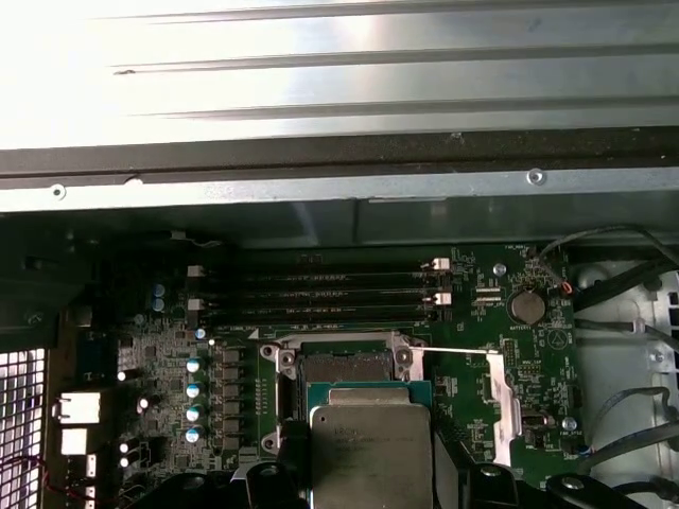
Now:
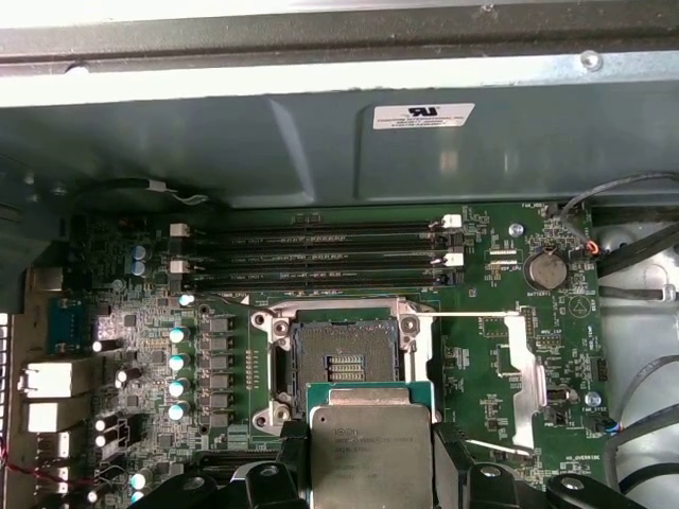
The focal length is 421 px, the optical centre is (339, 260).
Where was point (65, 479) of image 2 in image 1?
[92, 497]
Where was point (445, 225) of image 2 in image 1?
[435, 267]
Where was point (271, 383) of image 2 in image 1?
[278, 409]
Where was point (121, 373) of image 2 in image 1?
[142, 400]
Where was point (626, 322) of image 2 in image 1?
[600, 353]
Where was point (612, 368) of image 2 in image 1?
[587, 395]
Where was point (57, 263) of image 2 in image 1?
[86, 301]
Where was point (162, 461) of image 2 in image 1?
hidden
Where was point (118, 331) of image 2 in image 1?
[139, 361]
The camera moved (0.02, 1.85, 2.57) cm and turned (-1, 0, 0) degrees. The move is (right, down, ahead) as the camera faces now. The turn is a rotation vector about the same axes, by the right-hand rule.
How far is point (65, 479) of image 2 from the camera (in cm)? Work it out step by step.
Same point in image 1: (92, 497)
Lens distortion: small
Without the rotation = (92, 497) rotated by (1, 0, 0) degrees = (94, 487)
Shift in x = 94 - 65 = 29 px
Pixels from centre = 94 - 339 = -245 px
Depth = (focal length * move right - pixels from centre * move ahead) / shift = (421 * 0.02 - (-245) * 2.57) / 29 = (8.42 - (-629.65)) / 29 = 638.07 / 29 = 22.0 cm
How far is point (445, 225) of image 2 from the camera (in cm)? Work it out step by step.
Same point in image 1: (435, 267)
Lens distortion: small
Without the rotation = (435, 267) rotated by (1, 0, 0) degrees = (435, 260)
Shift in y = 260 - 225 = 35 px
Pixels from centre = 260 - 260 = 0 px
Depth = (focal length * move down - pixels from centre * move ahead) / shift = (421 * 1.85 - 0 * 2.57) / 35 = (778.85 - 0) / 35 = 778.85 / 35 = 22.3 cm
